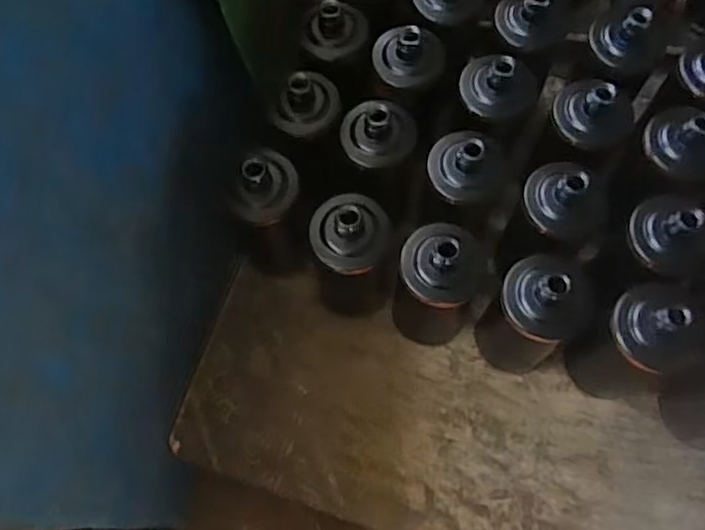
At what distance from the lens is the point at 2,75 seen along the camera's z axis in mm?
422

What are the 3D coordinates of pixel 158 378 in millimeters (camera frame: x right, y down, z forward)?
(-206, 121, 687)

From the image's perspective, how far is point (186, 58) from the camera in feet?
2.03

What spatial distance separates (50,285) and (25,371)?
0.07m

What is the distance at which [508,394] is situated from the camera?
743 millimetres

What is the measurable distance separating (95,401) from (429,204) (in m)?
0.42

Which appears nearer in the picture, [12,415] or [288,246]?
[12,415]

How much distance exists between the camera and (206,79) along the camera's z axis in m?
0.66

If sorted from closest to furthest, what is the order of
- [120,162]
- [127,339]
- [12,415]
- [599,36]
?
[12,415], [120,162], [127,339], [599,36]

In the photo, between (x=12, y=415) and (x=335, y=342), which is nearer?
(x=12, y=415)

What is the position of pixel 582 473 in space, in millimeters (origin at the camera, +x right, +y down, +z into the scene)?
(252, 228, 711)

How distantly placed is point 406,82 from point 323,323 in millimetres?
292

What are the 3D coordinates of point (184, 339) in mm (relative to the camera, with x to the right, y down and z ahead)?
(-189, 84, 725)

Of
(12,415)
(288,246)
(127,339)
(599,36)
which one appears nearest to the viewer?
(12,415)

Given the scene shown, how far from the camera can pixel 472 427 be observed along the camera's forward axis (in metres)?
0.73

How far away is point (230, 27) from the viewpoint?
2.227 feet

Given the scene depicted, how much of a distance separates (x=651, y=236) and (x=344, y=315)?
34.4cm

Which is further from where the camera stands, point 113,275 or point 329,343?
point 329,343

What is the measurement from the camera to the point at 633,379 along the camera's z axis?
737 millimetres

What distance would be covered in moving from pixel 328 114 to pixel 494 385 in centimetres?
36.0

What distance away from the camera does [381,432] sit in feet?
2.38

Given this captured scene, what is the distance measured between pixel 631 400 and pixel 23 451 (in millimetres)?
616

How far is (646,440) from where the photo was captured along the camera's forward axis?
0.72 metres
